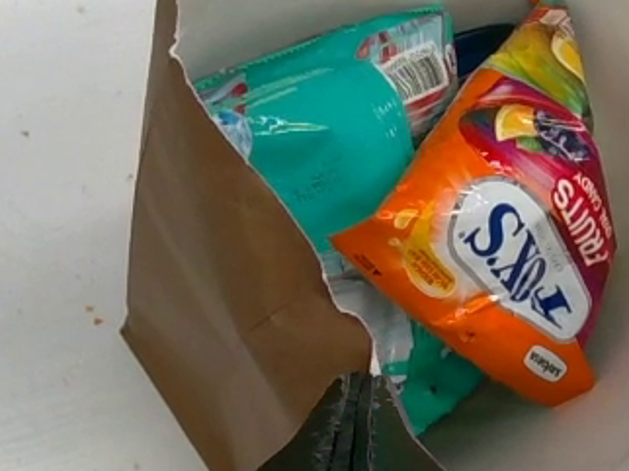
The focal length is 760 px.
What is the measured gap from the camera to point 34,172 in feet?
1.357

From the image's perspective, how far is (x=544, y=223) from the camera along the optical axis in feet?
0.829

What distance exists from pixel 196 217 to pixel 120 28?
0.917ft

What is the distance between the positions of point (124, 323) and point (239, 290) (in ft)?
0.663

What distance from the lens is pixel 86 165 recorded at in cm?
42.0

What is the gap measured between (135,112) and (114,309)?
111 mm

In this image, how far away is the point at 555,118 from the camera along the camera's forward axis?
265 millimetres

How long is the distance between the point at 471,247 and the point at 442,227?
1.2 centimetres

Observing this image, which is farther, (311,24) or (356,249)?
(311,24)

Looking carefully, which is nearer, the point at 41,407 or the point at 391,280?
the point at 391,280

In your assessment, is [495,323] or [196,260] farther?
[495,323]

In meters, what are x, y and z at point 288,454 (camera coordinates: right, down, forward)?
(-0.003, 0.030, 0.105)

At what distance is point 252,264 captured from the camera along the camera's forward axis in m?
0.186

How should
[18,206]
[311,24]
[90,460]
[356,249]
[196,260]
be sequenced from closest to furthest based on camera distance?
[196,260]
[356,249]
[311,24]
[90,460]
[18,206]

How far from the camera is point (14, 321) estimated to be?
0.389 meters

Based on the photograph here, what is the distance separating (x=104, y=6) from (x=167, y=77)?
292mm

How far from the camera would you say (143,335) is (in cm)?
35.3

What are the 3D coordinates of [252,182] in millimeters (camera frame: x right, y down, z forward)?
(-13, -12, 173)

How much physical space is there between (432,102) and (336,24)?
0.047 meters

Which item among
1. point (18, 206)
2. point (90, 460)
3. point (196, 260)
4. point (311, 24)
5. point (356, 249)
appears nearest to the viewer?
point (196, 260)

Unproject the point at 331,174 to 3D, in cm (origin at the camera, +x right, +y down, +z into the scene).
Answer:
(0.6, -2.0, 25.1)

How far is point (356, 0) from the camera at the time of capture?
0.906ft

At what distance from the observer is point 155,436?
384mm
